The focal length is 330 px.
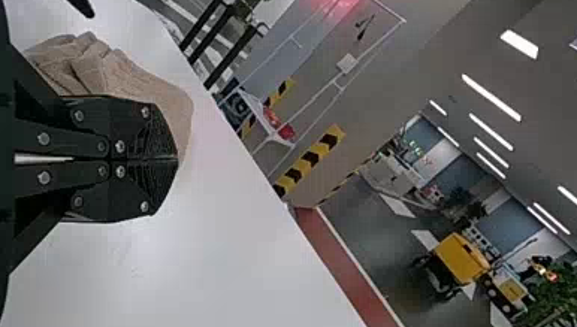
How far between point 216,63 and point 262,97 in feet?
7.664

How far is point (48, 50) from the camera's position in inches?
14.61

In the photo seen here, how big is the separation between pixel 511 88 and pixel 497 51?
0.901 m

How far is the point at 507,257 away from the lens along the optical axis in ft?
35.112

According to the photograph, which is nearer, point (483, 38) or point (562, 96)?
point (483, 38)

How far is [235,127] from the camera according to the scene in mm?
2876

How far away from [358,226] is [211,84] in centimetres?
249.8

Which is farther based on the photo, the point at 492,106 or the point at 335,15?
the point at 492,106

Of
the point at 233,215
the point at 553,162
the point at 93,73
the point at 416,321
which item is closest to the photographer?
the point at 93,73

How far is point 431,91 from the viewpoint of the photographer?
264.3 centimetres

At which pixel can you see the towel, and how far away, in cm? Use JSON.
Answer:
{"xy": [142, 87], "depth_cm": 47.2}

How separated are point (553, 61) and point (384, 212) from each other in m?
3.228

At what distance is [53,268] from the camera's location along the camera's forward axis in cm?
24.2

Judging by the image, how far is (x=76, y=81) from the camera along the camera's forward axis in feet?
1.237

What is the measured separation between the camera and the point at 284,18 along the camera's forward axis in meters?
2.787

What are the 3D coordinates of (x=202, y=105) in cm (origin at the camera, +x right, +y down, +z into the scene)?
(-18.5, -12.5, 69.2)

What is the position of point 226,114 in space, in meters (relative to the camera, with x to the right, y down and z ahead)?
(-0.568, -0.452, 2.953)

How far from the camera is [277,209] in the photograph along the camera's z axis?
58.6 centimetres
